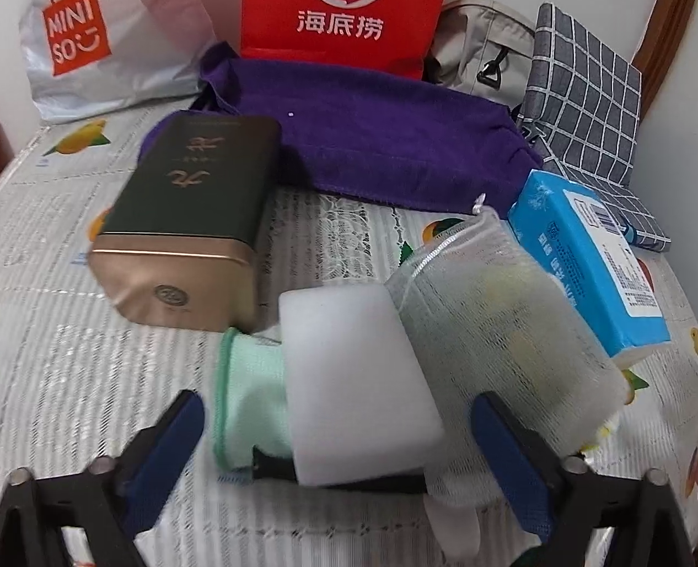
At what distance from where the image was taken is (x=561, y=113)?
0.33 m

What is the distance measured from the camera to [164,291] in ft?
0.45

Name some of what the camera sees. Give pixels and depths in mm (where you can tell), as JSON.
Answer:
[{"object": "white foam block", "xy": [360, 385], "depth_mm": 114}, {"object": "mint-green cloth", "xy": [245, 397], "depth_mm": 141}, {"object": "dark tin", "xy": [195, 215], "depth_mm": 132}, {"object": "mesh pouch", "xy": [504, 336]}, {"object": "purple towel", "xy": [371, 149]}]

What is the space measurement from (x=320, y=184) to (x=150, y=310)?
0.472ft

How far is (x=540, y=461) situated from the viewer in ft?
0.22

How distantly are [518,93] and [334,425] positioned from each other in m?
0.46

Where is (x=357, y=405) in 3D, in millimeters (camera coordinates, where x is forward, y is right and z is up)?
(110, 3, -41)

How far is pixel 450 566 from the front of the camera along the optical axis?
0.381 feet

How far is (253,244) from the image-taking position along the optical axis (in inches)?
5.35

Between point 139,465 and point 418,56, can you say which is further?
point 418,56

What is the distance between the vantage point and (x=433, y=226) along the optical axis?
250 millimetres

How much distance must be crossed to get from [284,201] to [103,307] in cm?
14.2

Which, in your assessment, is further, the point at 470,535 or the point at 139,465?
the point at 470,535

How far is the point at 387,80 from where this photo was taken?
354 millimetres

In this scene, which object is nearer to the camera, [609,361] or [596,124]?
[609,361]

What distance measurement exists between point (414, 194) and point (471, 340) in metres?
0.15

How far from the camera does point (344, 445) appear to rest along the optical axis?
4.04 inches

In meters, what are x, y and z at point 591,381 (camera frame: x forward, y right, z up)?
(0.090, 0.083, -0.032)
